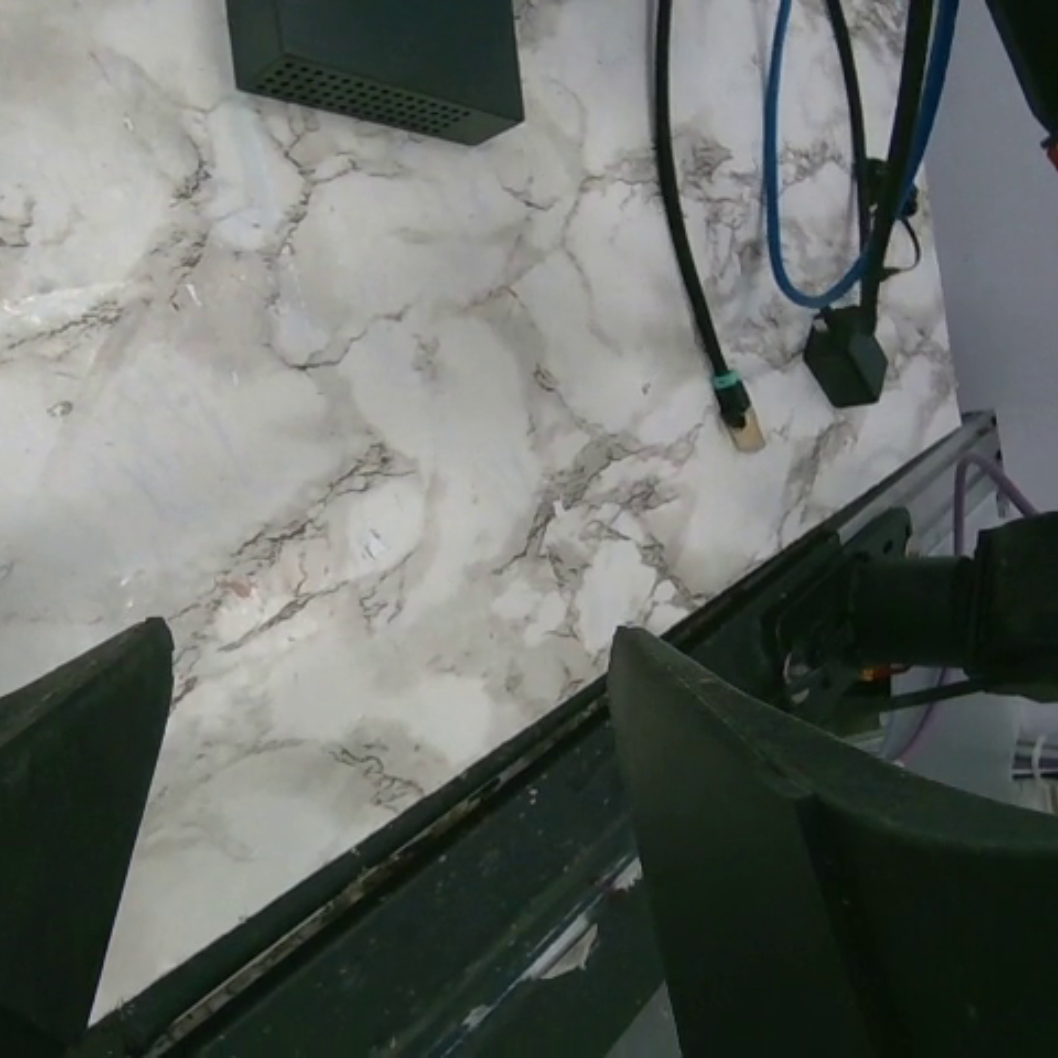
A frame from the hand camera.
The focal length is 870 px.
<question>Looking at the picture, what's the actual width of the plug at (x=845, y=358)? Measure in millimetres. A rough figure will do.</question>
<answer>39 millimeters</answer>
<question>Can u tell how long the plug at (x=845, y=358) is
Measure in millimetres. A rough figure will do.</question>
<answer>61 millimeters</answer>
<question>Say the depth of the black perforated box. Measure in millimetres. A rough figure will do.</question>
<answer>266 millimeters</answer>
